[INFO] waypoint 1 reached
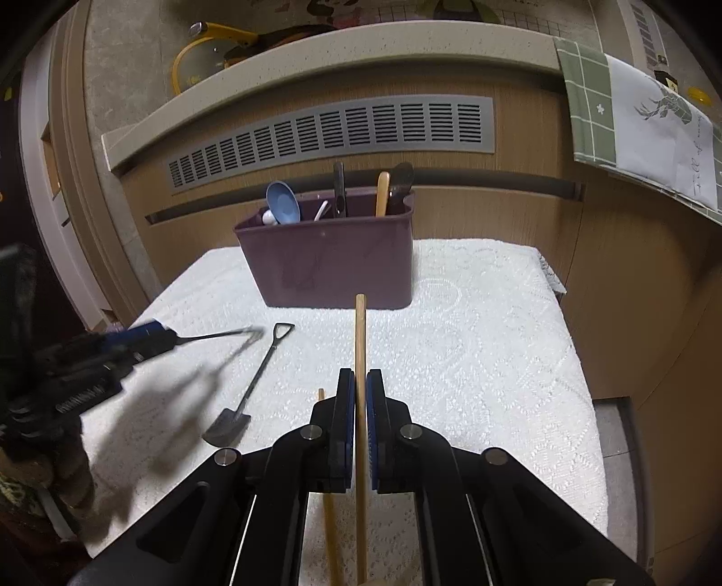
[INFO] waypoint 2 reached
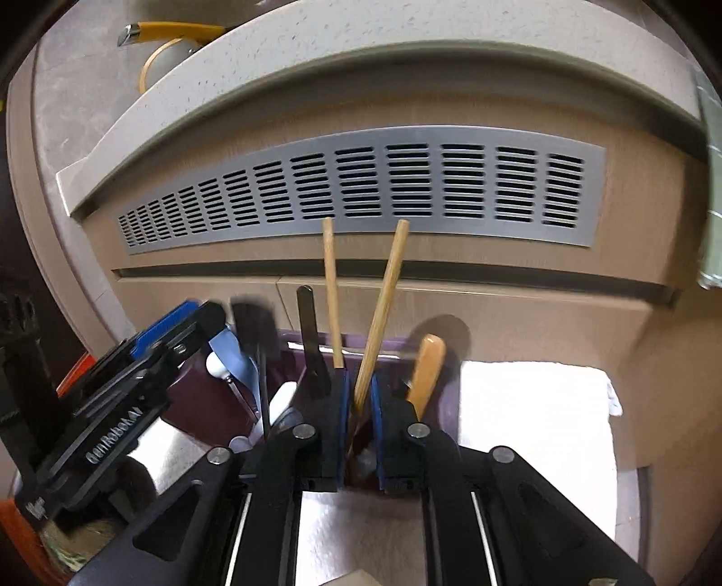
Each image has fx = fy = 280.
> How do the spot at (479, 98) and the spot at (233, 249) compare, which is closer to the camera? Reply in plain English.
The spot at (479, 98) is nearer.
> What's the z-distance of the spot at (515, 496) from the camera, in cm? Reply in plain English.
It's roughly 4.9cm from the lens.
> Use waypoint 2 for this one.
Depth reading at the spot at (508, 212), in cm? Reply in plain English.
Looks like 16.9cm.
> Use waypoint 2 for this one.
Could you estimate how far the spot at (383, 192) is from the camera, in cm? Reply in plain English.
Around 18.9cm.
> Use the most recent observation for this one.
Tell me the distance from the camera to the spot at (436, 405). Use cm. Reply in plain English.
13.1cm from the camera.
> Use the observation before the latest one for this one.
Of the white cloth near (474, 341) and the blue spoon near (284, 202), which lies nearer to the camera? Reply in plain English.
The white cloth sits closer.
